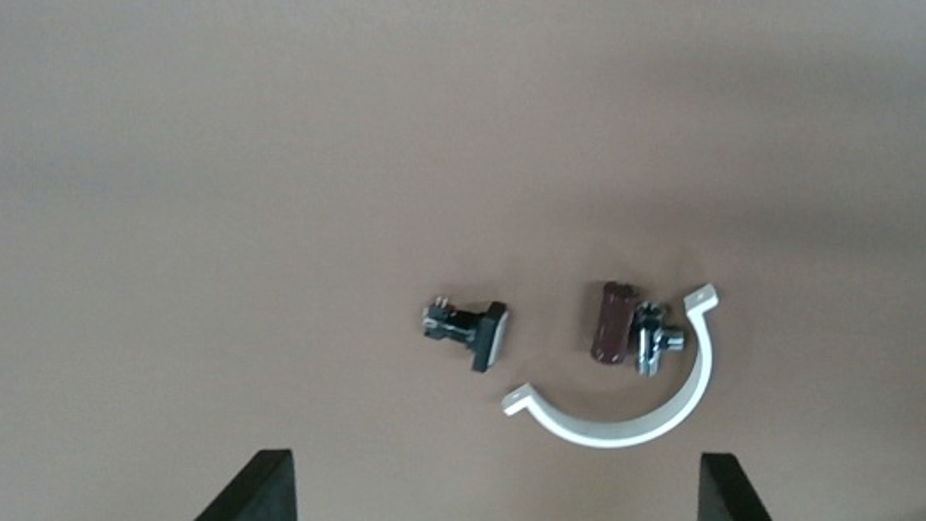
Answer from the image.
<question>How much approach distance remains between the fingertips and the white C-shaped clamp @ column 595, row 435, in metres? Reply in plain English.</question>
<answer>In the gripper's forward direction, the gap from the tips to the white C-shaped clamp @ column 595, row 435 measures 0.408 metres.</answer>
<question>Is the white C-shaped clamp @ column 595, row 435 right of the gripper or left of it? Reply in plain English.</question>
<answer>Relative to the end effector, the white C-shaped clamp @ column 595, row 435 falls on the right.</answer>
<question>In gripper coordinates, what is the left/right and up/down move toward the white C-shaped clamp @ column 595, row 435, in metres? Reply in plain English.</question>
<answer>To line the gripper up with the white C-shaped clamp @ column 595, row 435 in its own frame, it should move 0.057 metres to the right and 0.148 metres down.</answer>
